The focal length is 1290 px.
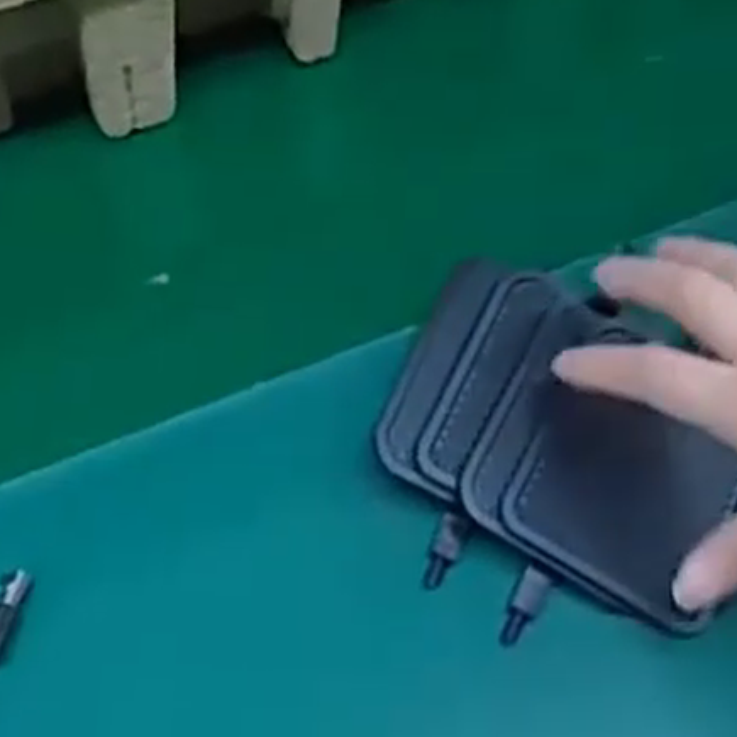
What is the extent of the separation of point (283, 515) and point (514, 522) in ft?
0.316

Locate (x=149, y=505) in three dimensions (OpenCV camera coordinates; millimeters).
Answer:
(-80, 50, 487)

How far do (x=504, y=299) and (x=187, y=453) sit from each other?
13.1 centimetres

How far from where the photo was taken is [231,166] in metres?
0.614

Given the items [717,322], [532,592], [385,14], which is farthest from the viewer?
[385,14]

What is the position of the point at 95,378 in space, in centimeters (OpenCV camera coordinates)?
(-12.8, 0.4, 62.1)

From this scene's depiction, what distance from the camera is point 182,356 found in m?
0.638

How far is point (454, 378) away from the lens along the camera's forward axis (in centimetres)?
47.2

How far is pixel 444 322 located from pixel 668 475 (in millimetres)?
98

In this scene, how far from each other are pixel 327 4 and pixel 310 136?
83 mm

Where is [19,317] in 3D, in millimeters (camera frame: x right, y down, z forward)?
(-157, -24, 593)

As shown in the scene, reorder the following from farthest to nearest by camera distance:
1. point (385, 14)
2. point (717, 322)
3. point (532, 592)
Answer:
point (385, 14)
point (532, 592)
point (717, 322)

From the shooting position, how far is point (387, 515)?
49.1cm

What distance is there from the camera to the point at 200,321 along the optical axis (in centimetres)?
63.9

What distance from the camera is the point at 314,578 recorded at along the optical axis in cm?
48.9

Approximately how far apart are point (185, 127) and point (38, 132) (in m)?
0.067

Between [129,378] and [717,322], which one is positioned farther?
[129,378]

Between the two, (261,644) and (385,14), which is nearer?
(261,644)

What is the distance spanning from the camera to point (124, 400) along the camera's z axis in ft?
2.069

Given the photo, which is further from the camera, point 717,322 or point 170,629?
point 170,629

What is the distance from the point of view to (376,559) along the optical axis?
0.489 m

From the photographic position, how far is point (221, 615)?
1.597ft

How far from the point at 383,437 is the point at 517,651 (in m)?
0.090
